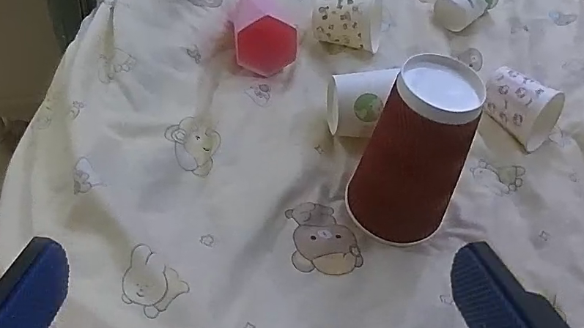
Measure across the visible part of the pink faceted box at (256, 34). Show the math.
Real size ≈ 6.2 cm
Edges: (235, 37), (297, 30)
Size in the image = √((297 - 235)² + (37 - 30)²) = 62 px
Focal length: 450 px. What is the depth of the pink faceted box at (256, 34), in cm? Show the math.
Distance from the camera = focal length × real size / size in the image = 450 × 6.2 / 62 = 45.0 cm
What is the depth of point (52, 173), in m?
0.322
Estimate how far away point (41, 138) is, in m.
0.365
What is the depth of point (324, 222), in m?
0.327
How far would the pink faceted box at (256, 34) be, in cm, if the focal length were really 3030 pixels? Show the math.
Distance from the camera = focal length × real size / size in the image = 3030 × 6.2 / 62 = 303.0 cm
